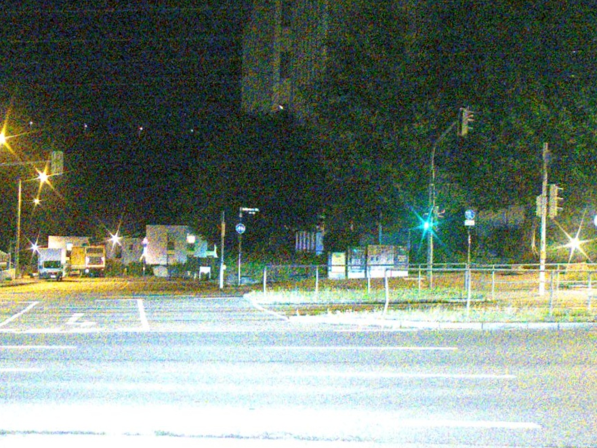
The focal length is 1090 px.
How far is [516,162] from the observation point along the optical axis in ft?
168

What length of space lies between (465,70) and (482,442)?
4356 centimetres

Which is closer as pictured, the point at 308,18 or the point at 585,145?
the point at 585,145

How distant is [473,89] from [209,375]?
133ft

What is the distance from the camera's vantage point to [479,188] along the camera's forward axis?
5293 centimetres

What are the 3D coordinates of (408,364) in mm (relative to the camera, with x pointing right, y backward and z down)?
(1503, -15078, 1830)

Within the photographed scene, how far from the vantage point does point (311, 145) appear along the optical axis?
5400 cm

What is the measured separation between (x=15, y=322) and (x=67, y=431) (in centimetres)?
1498

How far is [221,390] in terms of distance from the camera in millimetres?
12159

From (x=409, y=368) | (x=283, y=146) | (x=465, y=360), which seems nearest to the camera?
(x=409, y=368)

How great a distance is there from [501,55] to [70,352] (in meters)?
39.1

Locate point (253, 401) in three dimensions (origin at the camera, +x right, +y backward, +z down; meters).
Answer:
(-0.48, -11.59, 1.80)

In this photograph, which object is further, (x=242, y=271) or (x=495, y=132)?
(x=242, y=271)

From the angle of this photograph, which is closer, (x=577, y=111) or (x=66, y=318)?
(x=66, y=318)

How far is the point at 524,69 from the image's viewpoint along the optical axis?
51.4 m

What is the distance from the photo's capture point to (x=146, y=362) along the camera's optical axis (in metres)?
14.9

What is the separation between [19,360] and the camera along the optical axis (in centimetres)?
1492

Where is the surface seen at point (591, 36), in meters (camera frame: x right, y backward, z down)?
(13.29, -51.06, -8.13)

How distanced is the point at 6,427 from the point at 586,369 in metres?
8.41

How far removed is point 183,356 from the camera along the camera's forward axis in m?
15.7

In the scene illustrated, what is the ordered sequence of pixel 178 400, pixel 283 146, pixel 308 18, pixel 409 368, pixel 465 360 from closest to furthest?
pixel 178 400 → pixel 409 368 → pixel 465 360 → pixel 283 146 → pixel 308 18

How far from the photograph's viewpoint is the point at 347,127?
49.8m

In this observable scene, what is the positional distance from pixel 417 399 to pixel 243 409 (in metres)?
2.02
